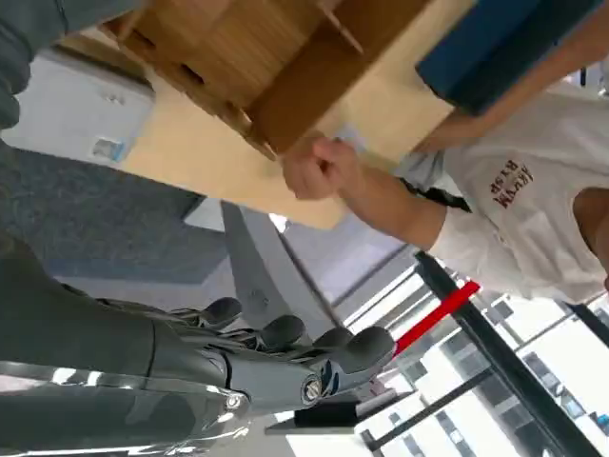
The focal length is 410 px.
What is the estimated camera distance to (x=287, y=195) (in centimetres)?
62.2

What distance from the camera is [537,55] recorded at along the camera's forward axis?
0.46 metres

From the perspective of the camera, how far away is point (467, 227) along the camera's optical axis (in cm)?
80.9

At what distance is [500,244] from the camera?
0.82 meters

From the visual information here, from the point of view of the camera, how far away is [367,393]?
4.237 feet

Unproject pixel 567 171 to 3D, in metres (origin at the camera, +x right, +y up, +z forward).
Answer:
(0.459, 0.099, 0.735)

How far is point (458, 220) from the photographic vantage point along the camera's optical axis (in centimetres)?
80.8

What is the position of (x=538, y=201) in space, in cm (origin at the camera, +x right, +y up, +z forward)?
(42.4, 4.9, 76.4)

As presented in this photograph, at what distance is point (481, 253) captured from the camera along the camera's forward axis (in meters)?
0.82

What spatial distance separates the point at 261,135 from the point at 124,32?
122 millimetres

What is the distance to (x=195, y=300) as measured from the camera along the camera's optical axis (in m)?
2.30

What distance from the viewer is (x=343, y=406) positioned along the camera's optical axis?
48.01 inches

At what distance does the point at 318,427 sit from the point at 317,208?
74.6 cm

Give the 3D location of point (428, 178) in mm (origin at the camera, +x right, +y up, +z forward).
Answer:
(324, 131, 1096)
